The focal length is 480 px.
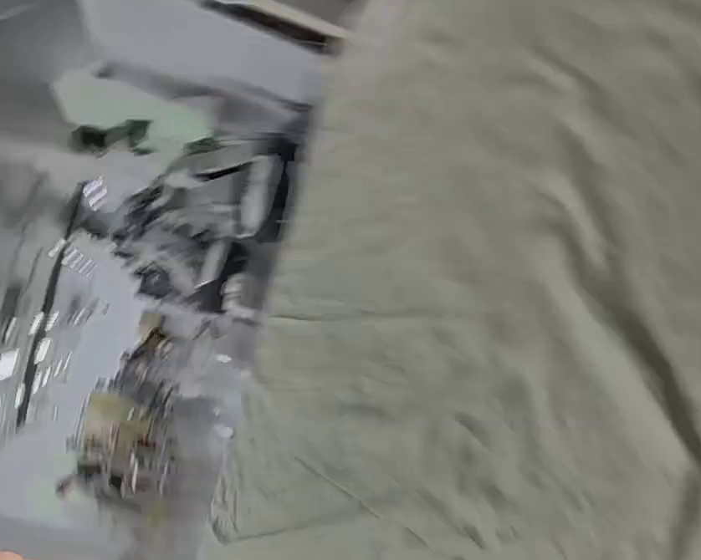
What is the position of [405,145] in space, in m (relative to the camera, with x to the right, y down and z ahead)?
(0.075, -0.184, 0.639)

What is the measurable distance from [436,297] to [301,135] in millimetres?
3241

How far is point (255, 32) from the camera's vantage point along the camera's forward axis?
2.72m

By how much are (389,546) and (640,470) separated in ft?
0.82

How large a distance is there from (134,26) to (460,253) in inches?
131.67

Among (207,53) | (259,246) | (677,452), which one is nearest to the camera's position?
(677,452)

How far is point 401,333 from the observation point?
50.3 cm

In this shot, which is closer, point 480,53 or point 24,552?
point 480,53

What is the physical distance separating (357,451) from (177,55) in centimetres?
357.8

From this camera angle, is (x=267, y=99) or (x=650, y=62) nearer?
(x=650, y=62)

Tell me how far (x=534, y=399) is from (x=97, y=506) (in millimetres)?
7450

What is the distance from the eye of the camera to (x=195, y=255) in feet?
13.70

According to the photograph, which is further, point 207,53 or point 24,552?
point 24,552

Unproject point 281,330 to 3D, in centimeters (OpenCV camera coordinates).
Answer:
(-13.2, 9.5, 90.0)

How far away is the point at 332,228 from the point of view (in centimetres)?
80.3

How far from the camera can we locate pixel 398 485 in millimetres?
412

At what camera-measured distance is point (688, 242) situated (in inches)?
9.55

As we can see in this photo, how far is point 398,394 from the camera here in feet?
1.54

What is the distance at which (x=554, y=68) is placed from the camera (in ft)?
1.30

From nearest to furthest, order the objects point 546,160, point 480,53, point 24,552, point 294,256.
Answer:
1. point 546,160
2. point 480,53
3. point 294,256
4. point 24,552

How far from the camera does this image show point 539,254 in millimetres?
357

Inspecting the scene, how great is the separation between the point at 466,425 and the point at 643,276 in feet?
0.60

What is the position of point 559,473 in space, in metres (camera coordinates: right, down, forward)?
(0.137, 0.119, 0.272)
